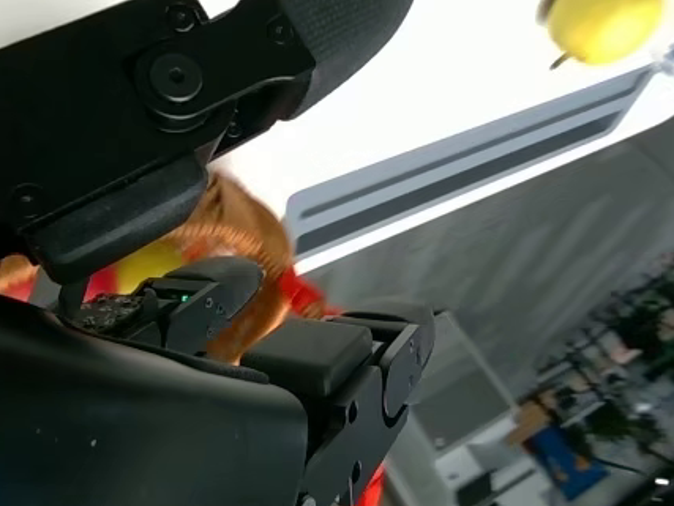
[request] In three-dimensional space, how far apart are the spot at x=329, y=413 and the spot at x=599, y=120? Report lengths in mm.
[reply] 576
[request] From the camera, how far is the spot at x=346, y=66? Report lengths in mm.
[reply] 96
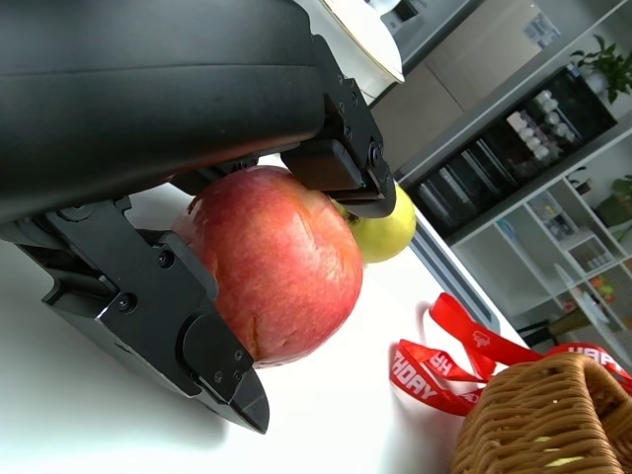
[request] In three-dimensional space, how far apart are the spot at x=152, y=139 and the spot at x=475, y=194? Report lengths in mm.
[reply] 3602
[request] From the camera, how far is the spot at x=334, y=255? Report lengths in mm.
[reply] 138
